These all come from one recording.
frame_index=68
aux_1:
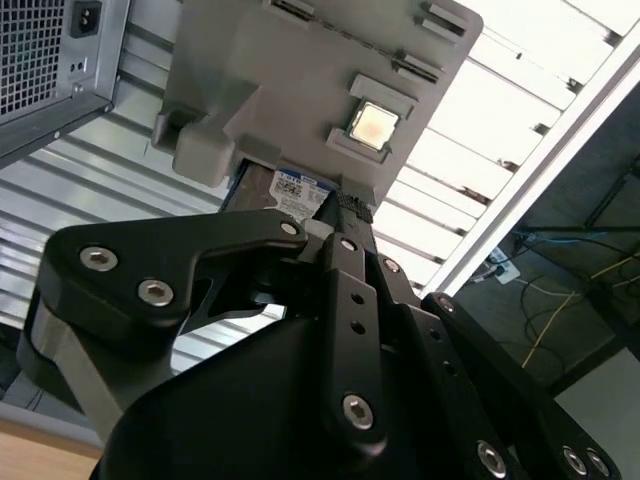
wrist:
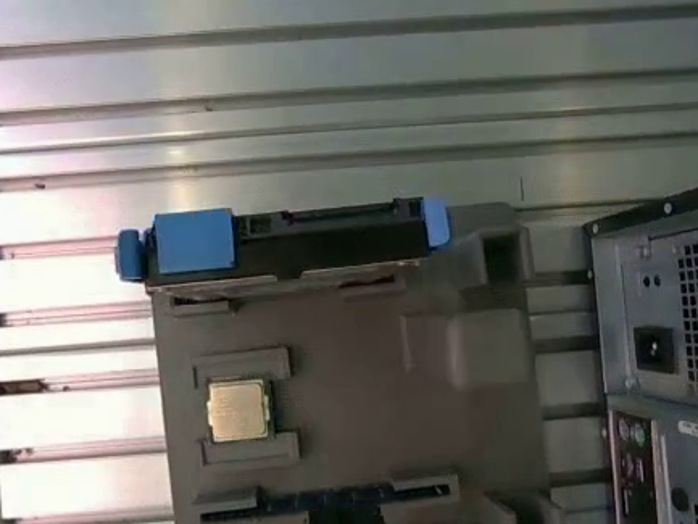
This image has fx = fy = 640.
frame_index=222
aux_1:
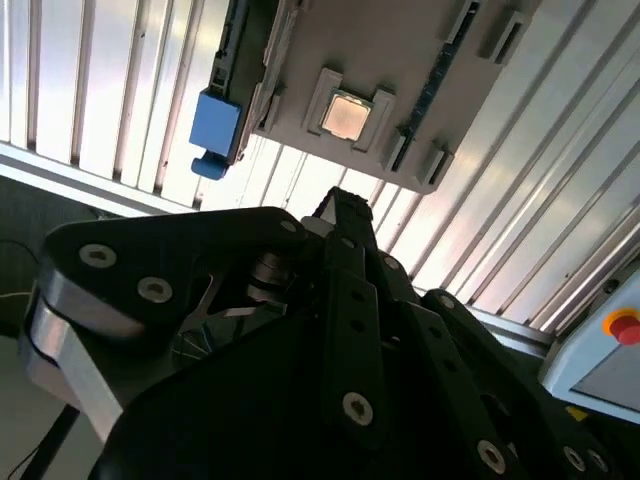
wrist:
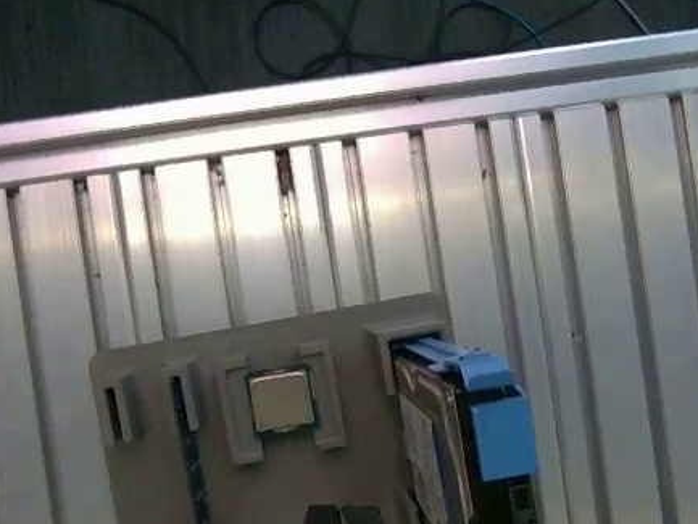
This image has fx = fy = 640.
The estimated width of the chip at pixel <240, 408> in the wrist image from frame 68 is 35mm.
